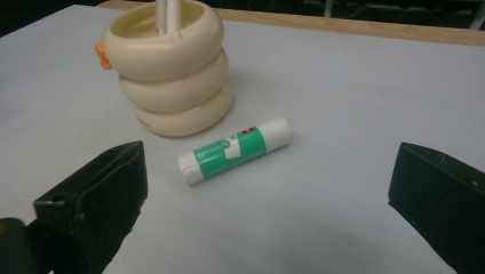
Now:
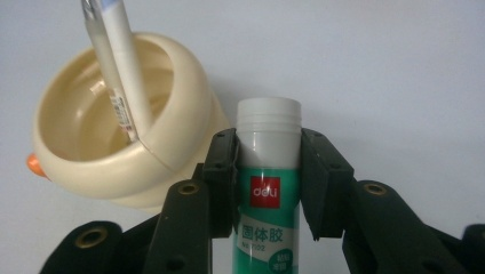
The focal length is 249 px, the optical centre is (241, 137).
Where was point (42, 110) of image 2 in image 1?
[113, 22]
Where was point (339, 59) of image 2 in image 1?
[320, 64]
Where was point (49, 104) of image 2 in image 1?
[117, 22]
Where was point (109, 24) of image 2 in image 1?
out of view
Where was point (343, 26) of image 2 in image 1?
[326, 48]
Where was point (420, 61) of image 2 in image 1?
[380, 68]
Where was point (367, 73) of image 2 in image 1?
[340, 72]
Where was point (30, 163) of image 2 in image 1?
[97, 48]
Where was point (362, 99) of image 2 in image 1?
[334, 85]
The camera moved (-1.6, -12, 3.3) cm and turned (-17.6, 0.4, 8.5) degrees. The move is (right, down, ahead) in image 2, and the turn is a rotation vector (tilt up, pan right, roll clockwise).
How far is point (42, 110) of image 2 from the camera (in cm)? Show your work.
Match in image 1: (113, 22)
Lens distortion: small
Without the rotation = (113, 22) rotated by (17.6, -0.4, -8.5) degrees = (58, -63)
Shift in y = -63 - 110 = -173 px
Pixels from centre = -63 - 137 = -200 px
Depth = (focal length * move down - pixels from centre * move ahead) / shift = (249 * (-12) - (-200) * 3.3) / (-173) = (-2988 - (-660)) / (-173) = -2328 / (-173) = 13.5 cm
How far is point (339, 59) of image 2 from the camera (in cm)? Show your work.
Match in image 1: (320, 64)
Lens distortion: small
Without the rotation = (320, 64) rotated by (17.6, -0.4, -8.5) degrees = (311, -44)
Shift in y = -44 - 59 = -103 px
Pixels from centre = -44 - 137 = -181 px
Depth = (focal length * move down - pixels from centre * move ahead) / shift = (249 * (-12) - (-181) * 3.3) / (-103) = (-2988 - (-597.3)) / (-103) = -2390.7 / (-103) = 23.2 cm
